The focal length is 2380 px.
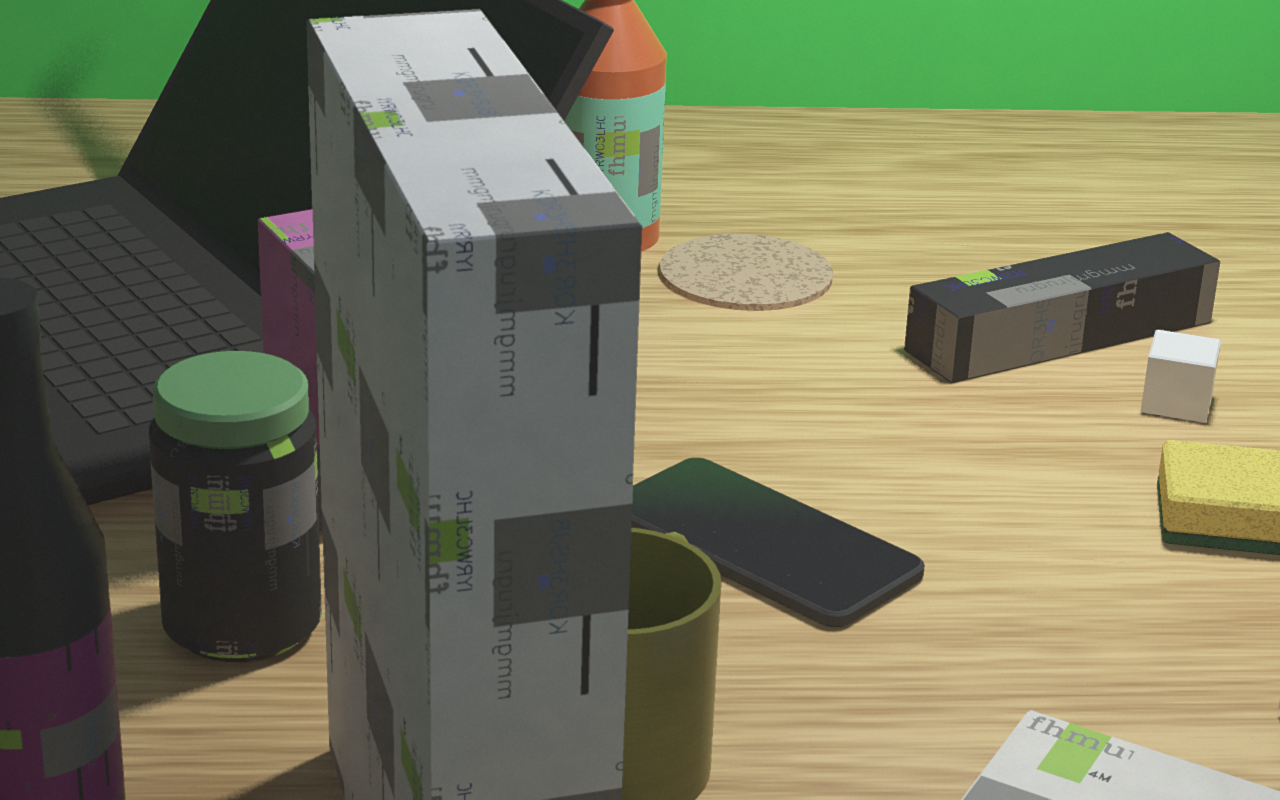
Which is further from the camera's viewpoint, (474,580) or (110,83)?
(110,83)

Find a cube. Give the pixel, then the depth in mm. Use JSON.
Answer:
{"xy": [1180, 376], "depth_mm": 1204}

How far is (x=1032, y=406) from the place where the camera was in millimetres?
1222

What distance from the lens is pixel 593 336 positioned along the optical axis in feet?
2.18

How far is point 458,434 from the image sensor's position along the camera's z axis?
66.6cm

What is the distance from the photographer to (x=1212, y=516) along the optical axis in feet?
3.58

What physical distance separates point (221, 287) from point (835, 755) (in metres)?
0.50

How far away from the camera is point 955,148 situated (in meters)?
1.55

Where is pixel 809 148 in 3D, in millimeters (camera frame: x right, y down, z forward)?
(109, -162, 1540)

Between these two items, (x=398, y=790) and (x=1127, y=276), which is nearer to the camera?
(x=398, y=790)

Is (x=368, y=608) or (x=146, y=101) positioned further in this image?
(x=146, y=101)

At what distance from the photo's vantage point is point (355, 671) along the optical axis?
33.28 inches

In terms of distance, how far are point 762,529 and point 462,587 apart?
41.0cm

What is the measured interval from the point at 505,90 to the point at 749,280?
0.61 m

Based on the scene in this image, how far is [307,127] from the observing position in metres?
1.30

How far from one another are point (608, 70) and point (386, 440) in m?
0.63

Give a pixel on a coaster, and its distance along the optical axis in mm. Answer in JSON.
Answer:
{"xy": [746, 272], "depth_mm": 1351}

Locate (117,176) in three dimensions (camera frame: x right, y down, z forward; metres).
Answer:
(-0.313, -0.134, 1.426)

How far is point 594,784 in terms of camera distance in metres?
0.73
